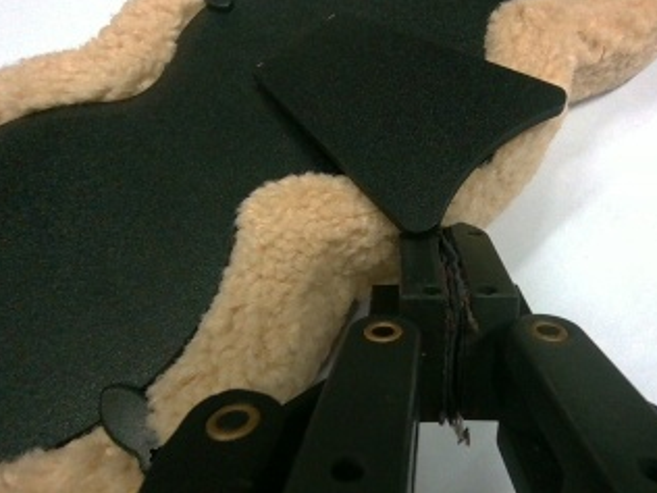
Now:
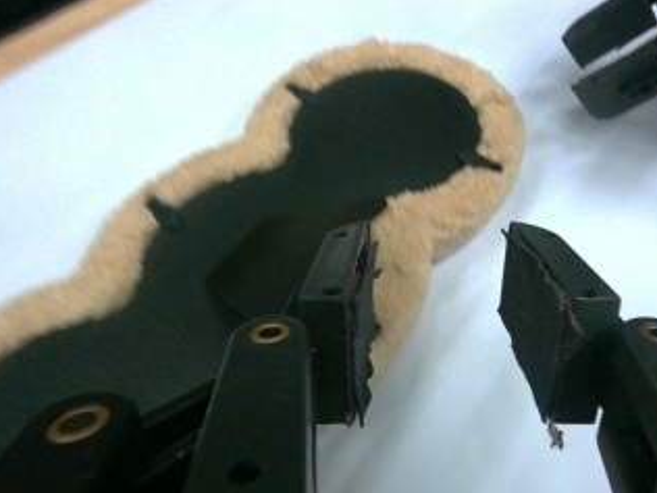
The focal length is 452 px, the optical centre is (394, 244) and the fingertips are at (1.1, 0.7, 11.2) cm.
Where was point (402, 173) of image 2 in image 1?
out of view
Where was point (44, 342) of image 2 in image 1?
[42, 116]
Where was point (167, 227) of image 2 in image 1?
[212, 5]
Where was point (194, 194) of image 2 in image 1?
out of view
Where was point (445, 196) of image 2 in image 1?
out of view
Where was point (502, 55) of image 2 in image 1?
out of view
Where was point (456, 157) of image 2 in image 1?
out of view
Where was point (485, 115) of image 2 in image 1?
out of view
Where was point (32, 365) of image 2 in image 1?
[25, 142]
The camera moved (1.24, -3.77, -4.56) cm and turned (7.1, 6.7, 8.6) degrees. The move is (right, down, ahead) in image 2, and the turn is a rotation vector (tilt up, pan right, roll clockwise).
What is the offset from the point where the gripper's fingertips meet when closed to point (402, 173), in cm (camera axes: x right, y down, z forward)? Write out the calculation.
In image 1: out of view, so can't triangulate
Depth by eye ≈ 19.0 cm
Right of the camera = (x − centre x) × depth / focal length = (402 − 394) × 19.0 / 452 = 0.3 cm
Down from the camera = (y − centre y) × depth / focal length = (173 − 244) × 19.0 / 452 = -3.0 cm
Offset = (right, down, depth) − fingertips = (0.3, -3.0, 19.0) − (1.1, 0.7, 11.2) = (-0.8, -3.7, 7.8) cm
Is that point where the fingertips would close? no
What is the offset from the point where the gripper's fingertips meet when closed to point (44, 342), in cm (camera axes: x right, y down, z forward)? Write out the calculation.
In image 1: (42, 116)
Lens distortion: small
With the camera's turn undone = (42, 116) rotated by (-7.1, -6.7, -8.6) degrees = (-56, 226)
Disparity in y = 226 − 342 = -116 px
Pixels from centre = 226 − 244 = -18 px
Depth = (focal length × move down − pixels from centre × move ahead) / disparity = (452 × (-3.77) − (-18) × (-4.56)) / (-116) = (-1704.04 − 82.08) / (-116) = -1786.12 / (-116) = 15.4 cm
Right of the camera ≈ -12.1 cm
Down from the camera ≈ 3.3 cm
Offset = (right, down, depth) − fingertips = (-12.1, 3.3, 15.4) − (1.1, 0.7, 11.2) = (-13.2, 2.6, 4.2) cm
Is that point where the fingertips would close? no
